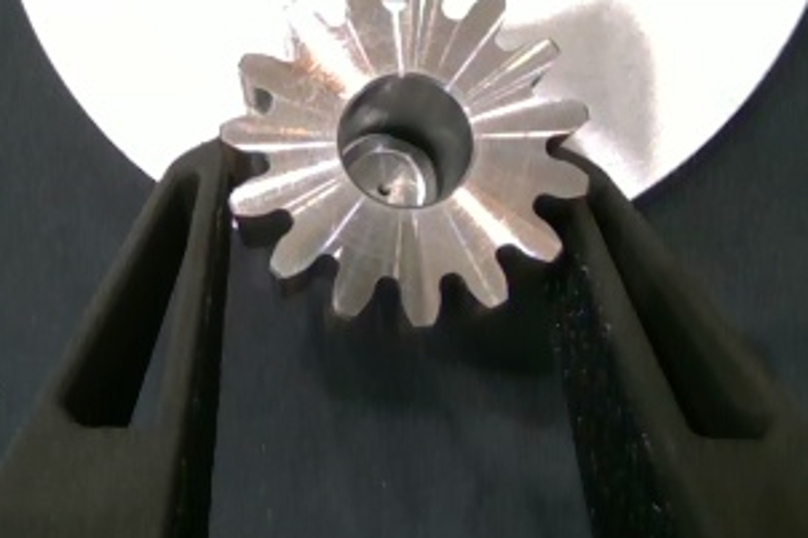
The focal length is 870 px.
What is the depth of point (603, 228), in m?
0.102
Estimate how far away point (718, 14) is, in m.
0.133
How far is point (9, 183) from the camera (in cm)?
15.9
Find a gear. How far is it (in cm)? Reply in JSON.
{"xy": [399, 129], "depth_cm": 11.6}
